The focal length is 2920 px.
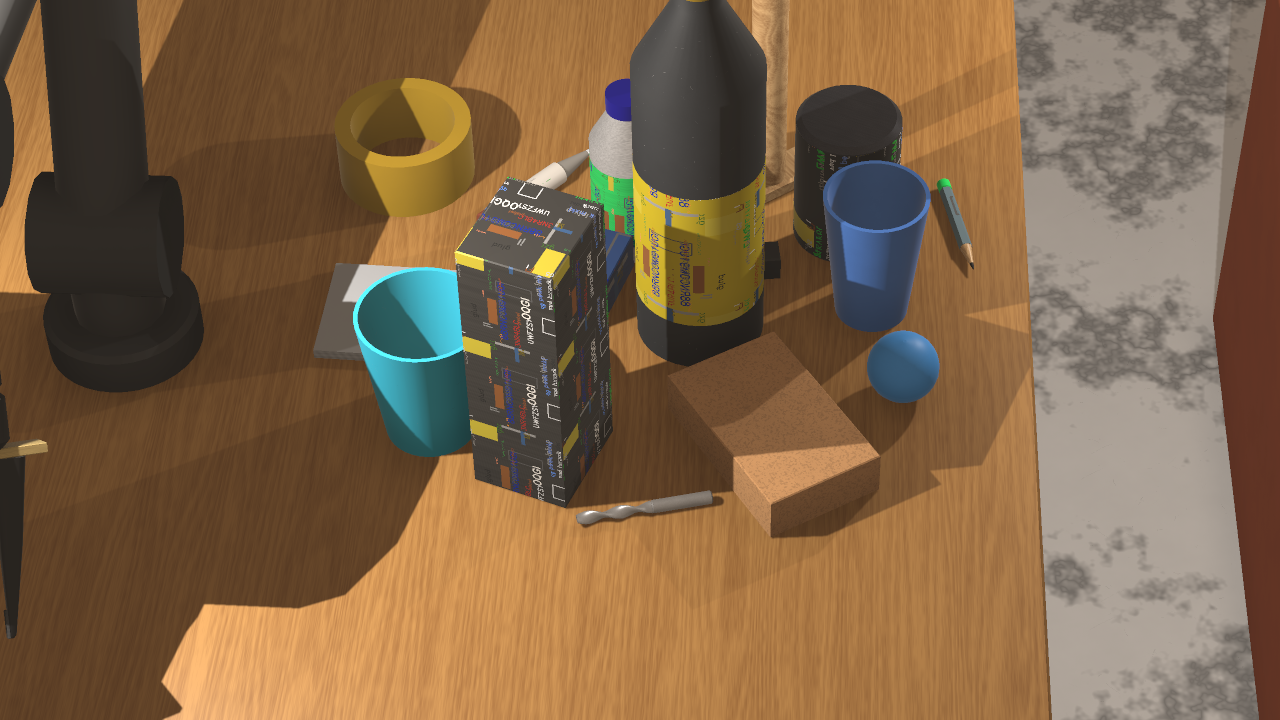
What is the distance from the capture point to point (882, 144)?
6.561 feet

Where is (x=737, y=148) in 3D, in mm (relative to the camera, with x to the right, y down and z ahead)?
(63, -136, 1872)

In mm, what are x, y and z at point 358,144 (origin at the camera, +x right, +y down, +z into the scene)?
(-203, -155, 2101)

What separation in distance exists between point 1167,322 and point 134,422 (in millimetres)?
1281

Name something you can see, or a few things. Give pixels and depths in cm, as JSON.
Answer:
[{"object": "box", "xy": [773, 433], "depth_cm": 191.3}, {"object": "pencil", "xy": [955, 219], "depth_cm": 209.0}]

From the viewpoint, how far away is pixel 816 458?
1897 millimetres

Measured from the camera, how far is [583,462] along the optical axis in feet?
6.31

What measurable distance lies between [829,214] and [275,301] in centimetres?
40.1

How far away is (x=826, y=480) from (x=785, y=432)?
4.9 cm

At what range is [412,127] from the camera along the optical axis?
2.17m

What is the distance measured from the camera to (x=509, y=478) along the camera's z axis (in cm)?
191.8

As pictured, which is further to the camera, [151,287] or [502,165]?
[502,165]

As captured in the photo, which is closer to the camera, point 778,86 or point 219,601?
point 219,601

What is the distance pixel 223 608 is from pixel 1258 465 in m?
1.11

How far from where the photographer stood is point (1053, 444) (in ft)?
9.19

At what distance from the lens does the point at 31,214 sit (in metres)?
1.93

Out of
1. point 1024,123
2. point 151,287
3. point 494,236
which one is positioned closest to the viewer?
point 494,236

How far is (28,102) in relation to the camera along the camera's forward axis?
2216 mm
